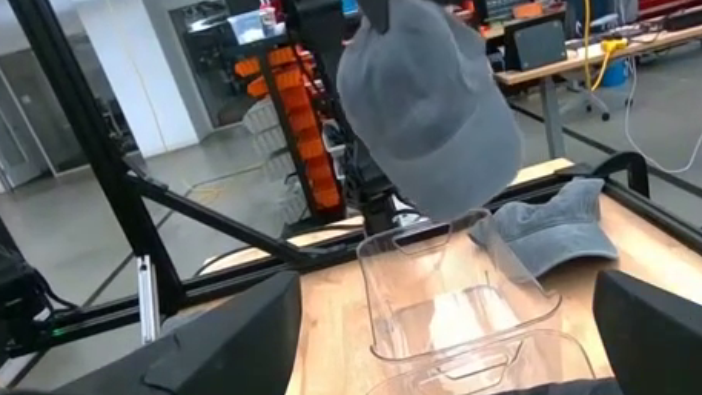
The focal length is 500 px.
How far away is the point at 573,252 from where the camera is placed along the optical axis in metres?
0.572

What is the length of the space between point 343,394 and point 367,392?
2.8cm

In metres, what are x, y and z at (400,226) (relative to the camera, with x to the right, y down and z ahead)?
(0.085, 0.049, 0.829)

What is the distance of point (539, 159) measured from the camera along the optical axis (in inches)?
128.54

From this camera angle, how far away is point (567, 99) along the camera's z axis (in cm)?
418.7

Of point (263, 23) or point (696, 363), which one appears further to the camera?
point (263, 23)

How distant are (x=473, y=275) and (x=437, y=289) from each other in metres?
0.056

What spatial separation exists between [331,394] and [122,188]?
1.483ft

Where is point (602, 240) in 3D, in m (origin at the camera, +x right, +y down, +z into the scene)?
(0.320, 0.054, 0.597)

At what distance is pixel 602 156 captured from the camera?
304.8 centimetres

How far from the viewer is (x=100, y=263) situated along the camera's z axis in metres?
3.670

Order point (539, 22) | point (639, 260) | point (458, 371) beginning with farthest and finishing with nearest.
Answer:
1. point (539, 22)
2. point (639, 260)
3. point (458, 371)

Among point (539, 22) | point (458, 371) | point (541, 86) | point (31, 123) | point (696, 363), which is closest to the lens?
point (696, 363)

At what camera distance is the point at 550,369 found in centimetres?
38.2

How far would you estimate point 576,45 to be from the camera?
2.448 meters

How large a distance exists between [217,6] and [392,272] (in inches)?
211.18

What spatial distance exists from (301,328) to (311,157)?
7.438 ft

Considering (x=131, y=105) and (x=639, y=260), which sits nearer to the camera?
(x=639, y=260)

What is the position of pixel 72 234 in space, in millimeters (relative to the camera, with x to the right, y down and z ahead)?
(-2402, 323, 4509)

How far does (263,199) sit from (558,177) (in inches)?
133.37

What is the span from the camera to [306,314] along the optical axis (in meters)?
0.712

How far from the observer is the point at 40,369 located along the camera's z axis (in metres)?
2.570

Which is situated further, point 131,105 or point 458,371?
point 131,105
